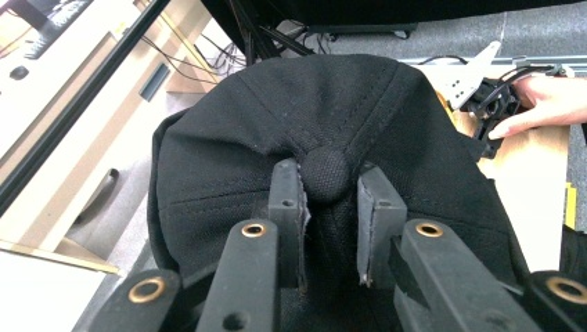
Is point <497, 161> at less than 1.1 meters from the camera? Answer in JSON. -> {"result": true}
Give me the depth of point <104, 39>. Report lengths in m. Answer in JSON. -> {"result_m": 1.33}
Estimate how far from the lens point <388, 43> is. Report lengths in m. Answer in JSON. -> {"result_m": 1.54}
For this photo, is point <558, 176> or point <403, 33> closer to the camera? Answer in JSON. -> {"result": "point <558, 176>"}
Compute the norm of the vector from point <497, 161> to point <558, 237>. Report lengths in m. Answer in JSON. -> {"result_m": 0.13}
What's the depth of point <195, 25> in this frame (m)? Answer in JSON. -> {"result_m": 1.61}
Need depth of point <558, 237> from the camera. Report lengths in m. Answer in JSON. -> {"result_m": 0.39}
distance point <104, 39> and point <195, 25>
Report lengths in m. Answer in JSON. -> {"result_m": 0.46}
